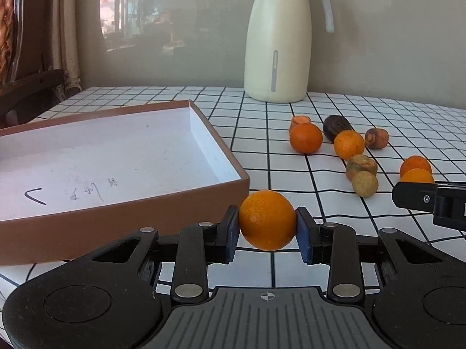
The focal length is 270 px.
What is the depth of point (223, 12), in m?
0.564
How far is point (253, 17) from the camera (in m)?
0.471
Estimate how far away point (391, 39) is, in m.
0.588
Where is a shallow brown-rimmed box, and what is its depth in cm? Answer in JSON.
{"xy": [65, 186], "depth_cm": 22.5}
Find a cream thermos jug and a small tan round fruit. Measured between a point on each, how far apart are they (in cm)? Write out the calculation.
Cream thermos jug: at (279, 40), depth ~ 46.3 cm
Small tan round fruit: at (365, 183), depth ~ 24.9 cm
Difference across the image ~ 24.3 cm
Depth difference = 46.3 - 24.9 = 21.4 cm
Distance = sqrt(difference across the image**2 + depth difference**2) = sqrt(24.3**2 + 21.4**2) = 32.4 cm
